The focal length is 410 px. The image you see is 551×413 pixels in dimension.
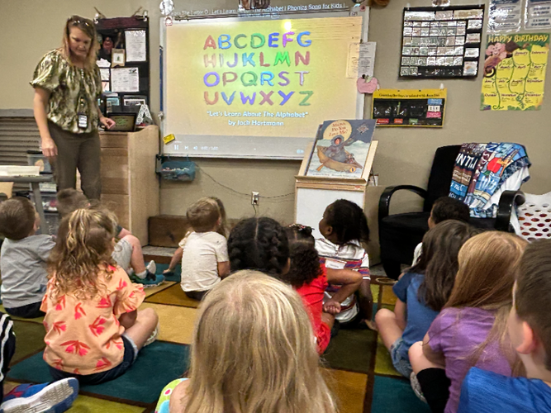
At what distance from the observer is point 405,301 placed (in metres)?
1.46

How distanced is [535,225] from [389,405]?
182 cm

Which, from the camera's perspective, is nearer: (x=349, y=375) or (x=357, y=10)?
(x=349, y=375)

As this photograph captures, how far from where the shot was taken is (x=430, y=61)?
2.88 metres

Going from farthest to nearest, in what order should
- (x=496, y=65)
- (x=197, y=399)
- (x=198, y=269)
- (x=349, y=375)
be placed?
(x=496, y=65), (x=198, y=269), (x=349, y=375), (x=197, y=399)

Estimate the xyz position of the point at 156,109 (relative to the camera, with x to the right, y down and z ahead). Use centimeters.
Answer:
(-102, -83, 352)

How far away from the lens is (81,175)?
2630 millimetres

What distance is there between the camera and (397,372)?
4.77 feet

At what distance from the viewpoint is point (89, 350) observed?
1.29 m

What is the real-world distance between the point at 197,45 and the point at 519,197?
2612 mm

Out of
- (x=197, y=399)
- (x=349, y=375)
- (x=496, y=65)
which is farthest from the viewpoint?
(x=496, y=65)

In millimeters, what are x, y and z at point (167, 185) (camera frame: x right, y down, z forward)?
(-939, -183, 3573)

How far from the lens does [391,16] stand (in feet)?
9.64

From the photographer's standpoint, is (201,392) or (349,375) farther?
(349,375)

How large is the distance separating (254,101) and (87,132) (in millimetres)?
1293

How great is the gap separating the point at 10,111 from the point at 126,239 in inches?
101

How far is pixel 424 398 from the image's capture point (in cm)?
123

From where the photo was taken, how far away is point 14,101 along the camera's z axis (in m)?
3.88

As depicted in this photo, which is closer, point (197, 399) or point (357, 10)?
point (197, 399)

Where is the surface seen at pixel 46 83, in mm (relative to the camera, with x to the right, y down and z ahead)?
(-1320, -708, 2395)

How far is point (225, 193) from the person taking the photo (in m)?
3.47

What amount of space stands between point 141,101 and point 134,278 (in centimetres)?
181

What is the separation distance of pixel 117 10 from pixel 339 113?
6.92ft
